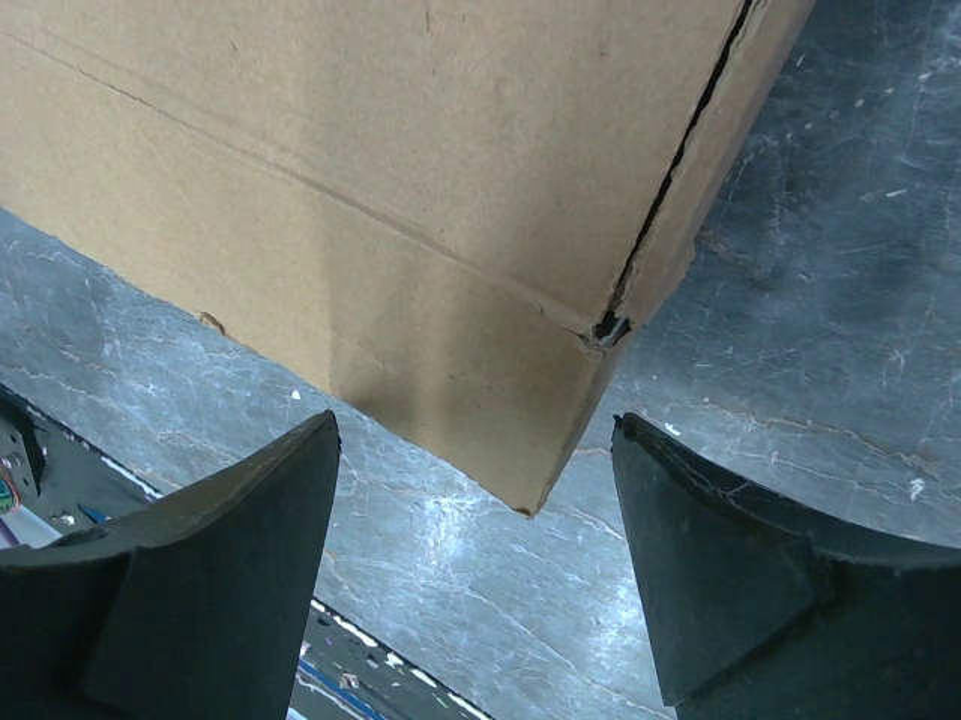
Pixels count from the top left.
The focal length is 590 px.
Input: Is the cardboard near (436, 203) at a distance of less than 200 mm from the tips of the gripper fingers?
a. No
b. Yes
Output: b. Yes
